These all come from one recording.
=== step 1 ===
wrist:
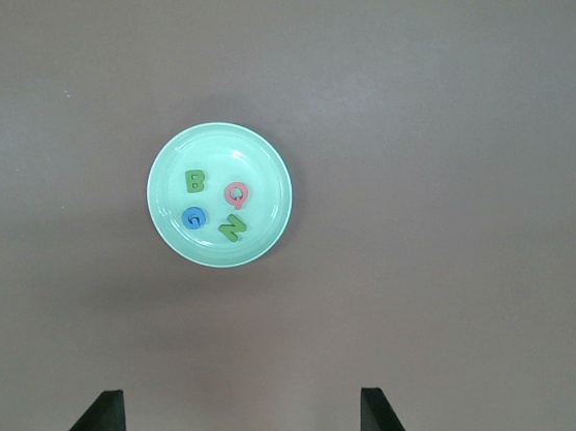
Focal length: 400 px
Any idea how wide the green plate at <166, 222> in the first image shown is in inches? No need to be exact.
about 8 in
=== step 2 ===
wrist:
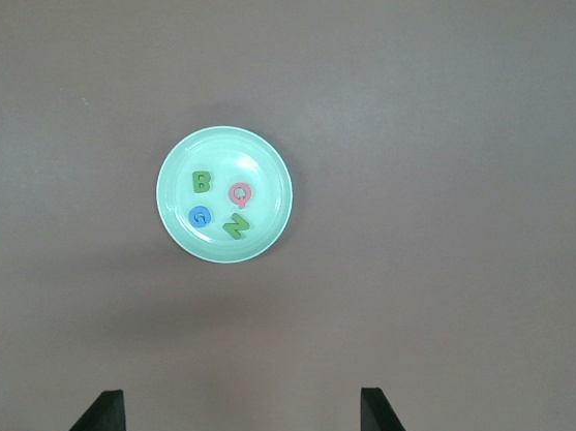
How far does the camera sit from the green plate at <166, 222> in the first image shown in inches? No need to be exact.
about 22 in
